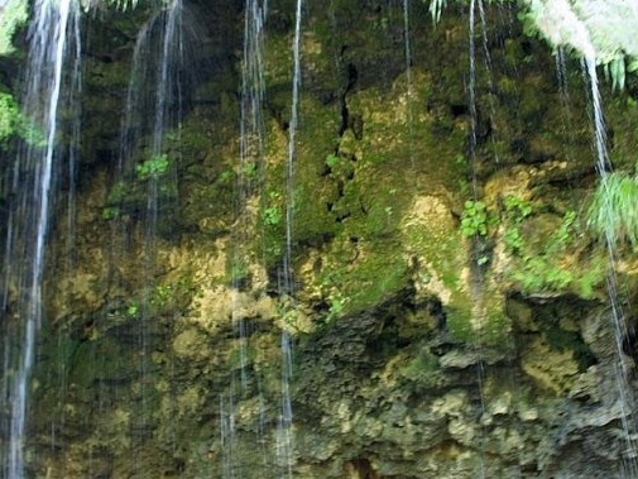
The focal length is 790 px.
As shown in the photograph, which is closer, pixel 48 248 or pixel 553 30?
pixel 553 30

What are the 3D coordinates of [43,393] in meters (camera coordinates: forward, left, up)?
(7.52, 2.60, -1.46)

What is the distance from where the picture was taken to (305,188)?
720cm

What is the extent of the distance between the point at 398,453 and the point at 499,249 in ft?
6.43

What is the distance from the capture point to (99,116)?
24.2ft

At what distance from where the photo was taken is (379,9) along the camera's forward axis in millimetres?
6687

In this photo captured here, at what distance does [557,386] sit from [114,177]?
4481 millimetres

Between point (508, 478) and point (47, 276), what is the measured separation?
4.62 metres

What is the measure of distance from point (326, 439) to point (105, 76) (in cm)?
382

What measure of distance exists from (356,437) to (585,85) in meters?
3.57

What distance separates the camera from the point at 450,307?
6.64m

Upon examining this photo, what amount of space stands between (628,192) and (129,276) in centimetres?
455

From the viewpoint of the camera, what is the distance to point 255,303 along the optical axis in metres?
7.20

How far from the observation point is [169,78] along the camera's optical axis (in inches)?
285

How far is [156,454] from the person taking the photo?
24.2 feet

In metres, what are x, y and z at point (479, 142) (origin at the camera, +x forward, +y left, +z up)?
(6.84, -1.40, 0.85)

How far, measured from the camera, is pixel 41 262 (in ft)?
24.9

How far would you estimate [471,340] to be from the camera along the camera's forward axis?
6581 mm

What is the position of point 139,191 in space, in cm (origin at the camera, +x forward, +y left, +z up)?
(754, 171, 46)
